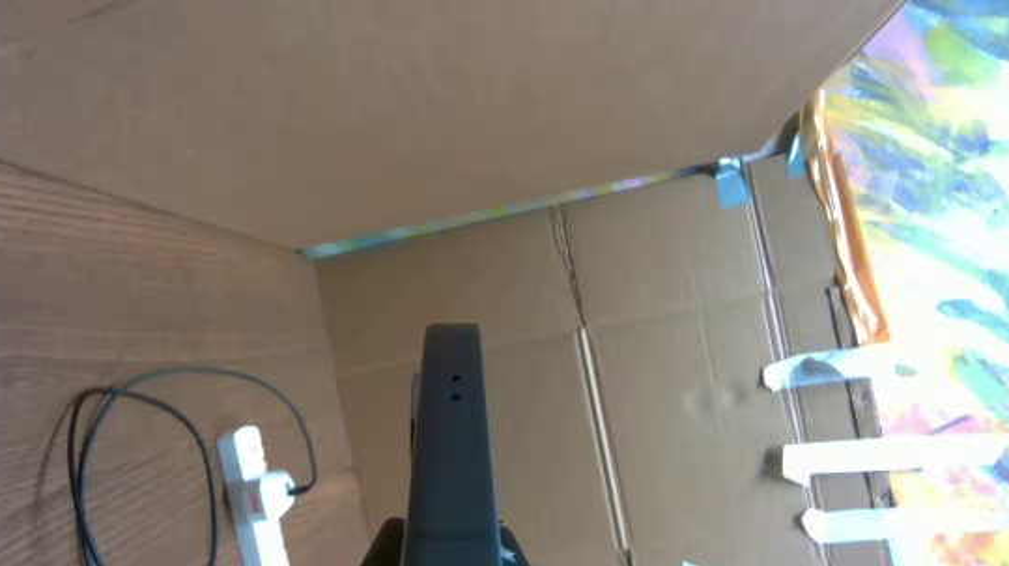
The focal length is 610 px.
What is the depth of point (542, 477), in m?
1.014
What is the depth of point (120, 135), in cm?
45.8
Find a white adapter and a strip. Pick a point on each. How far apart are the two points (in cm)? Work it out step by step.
White adapter: at (258, 486), depth ≈ 66.9 cm
Strip: at (890, 454), depth ≈ 93.7 cm
Gap in the image plane ≈ 89.4 cm
Depth gap = 93.7 - 66.9 = 26.8 cm
Total distance = √(gap in the image plane² + depth gap²) = √(89.4² + 26.8²) = 93.3 cm
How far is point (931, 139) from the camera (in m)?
0.926
